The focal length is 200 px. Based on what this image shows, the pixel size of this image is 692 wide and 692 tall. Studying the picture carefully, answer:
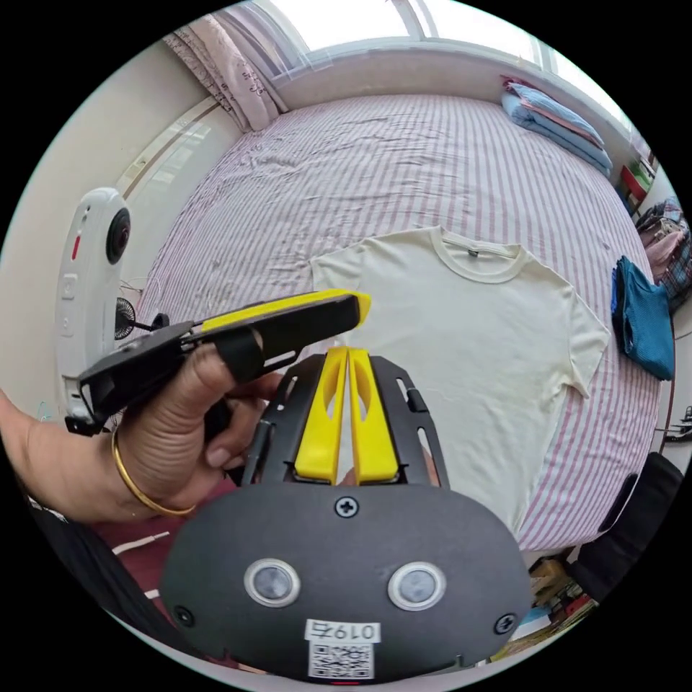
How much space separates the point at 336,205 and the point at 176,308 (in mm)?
800

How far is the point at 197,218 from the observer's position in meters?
0.81

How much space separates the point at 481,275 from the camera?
0.36m

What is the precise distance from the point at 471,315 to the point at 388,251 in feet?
0.78

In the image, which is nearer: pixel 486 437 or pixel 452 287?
pixel 486 437

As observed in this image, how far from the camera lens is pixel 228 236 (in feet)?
2.17

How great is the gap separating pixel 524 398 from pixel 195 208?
1726mm

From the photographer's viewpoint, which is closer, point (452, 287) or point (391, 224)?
point (452, 287)

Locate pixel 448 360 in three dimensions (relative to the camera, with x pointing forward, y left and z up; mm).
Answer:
(366, -196, -19)

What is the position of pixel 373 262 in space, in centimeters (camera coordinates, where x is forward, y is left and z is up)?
(44.8, -5.7, 20.8)

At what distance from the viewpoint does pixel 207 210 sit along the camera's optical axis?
79.1 cm

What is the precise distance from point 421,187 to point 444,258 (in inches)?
10.56

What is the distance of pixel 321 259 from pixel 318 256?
23 millimetres

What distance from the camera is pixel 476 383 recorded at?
1.127 feet

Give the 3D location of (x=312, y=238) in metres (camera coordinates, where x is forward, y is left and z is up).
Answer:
(0.533, 0.106, 0.328)

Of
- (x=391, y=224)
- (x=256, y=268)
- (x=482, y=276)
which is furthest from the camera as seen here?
(x=256, y=268)

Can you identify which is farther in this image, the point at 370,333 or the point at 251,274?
the point at 251,274

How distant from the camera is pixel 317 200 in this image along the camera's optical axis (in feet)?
1.82

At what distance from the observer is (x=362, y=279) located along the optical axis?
0.45 metres

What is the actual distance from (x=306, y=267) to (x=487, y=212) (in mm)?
519

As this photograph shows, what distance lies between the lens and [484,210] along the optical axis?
383 mm

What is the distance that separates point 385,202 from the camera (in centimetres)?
47.8

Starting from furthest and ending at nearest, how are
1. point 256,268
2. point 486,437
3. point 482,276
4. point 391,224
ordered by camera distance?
point 256,268 > point 391,224 > point 482,276 > point 486,437
